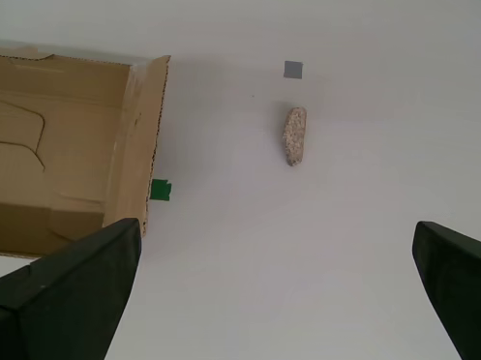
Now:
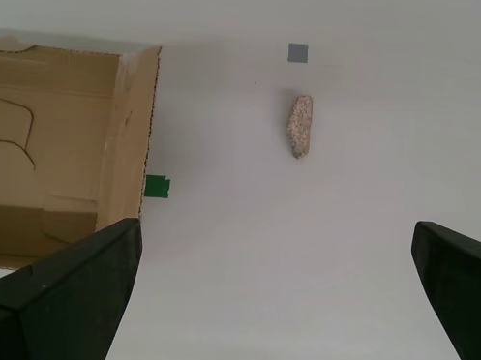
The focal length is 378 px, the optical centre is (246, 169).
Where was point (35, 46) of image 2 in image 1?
[53, 55]
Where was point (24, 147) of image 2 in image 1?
[35, 150]
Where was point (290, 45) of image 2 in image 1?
[286, 62]
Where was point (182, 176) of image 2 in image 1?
[183, 181]
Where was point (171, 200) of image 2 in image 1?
[172, 203]
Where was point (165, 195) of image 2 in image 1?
[167, 198]
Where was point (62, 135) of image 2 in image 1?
[71, 140]
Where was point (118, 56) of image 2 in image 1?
[129, 66]
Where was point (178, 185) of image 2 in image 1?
[179, 189]
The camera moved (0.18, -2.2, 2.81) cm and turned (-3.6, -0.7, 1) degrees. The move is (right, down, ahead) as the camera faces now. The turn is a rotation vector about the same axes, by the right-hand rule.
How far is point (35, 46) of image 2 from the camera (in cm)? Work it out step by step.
Same point in image 1: (53, 55)
Lens distortion: small
With the camera's turn undone = (53, 55) rotated by (3.6, 0.7, -1) degrees = (53, 33)
Parallax in x = 53 - 35 = 18 px
Pixels from centre = 53 - 246 = -193 px
Depth = (focal length * move right - pixels from centre * move ahead) / parallax = (378 * 0.18 - (-193) * 2.81) / 18 = (68.04 - (-542.33)) / 18 = 610.37 / 18 = 33.9 cm
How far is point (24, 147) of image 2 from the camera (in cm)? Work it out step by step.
Same point in image 1: (35, 150)
Lens distortion: small
With the camera's turn undone = (35, 150) rotated by (3.6, 0.7, -1) degrees = (40, 130)
Parallax in y = 130 - 147 = -17 px
Pixels from centre = 130 - 169 = -39 px
Depth = (focal length * move down - pixels from centre * move ahead) / parallax = (378 * (-2.2) - (-39) * 2.81) / (-17) = (-831.6 - (-109.59)) / (-17) = -722.01 / (-17) = 42.5 cm
